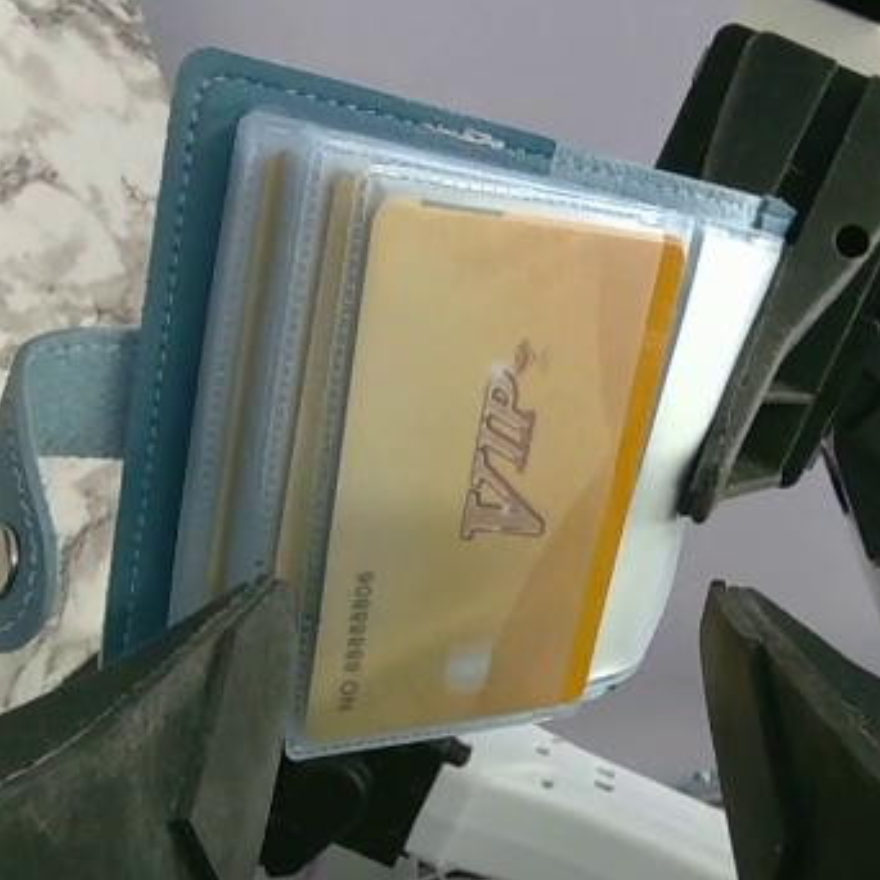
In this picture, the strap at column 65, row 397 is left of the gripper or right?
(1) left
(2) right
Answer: (1) left
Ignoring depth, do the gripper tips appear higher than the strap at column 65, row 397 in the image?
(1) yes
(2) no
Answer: (2) no
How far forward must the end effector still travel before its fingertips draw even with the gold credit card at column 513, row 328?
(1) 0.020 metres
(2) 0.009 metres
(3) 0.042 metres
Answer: (3) 0.042 metres
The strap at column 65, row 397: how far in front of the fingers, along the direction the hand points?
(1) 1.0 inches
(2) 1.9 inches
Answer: (1) 1.0 inches
